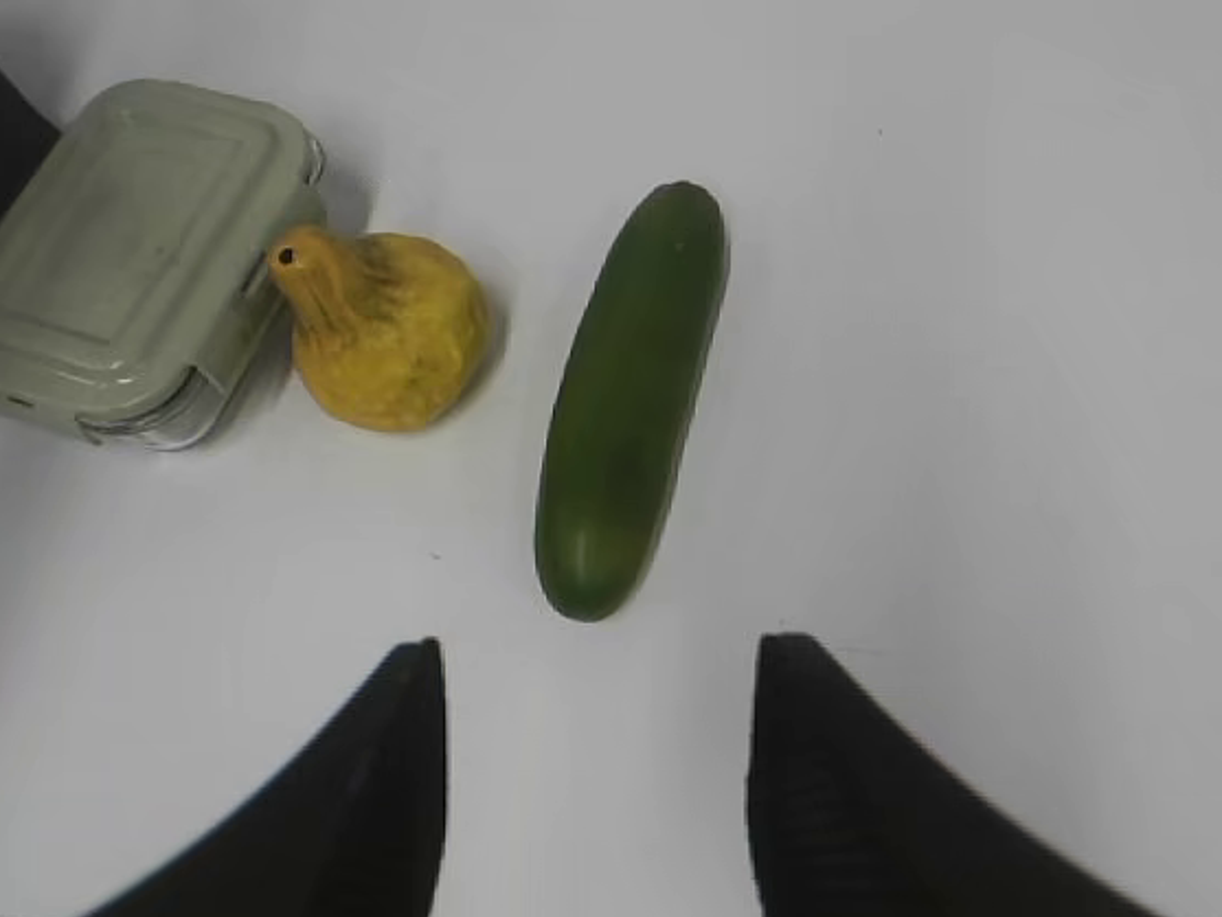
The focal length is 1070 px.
The span of the cucumber seen at (630, 395) from edge to edge is 4.9 centimeters.
The camera sees the cucumber seen at (630, 395) at a depth of 36.7 centimeters.
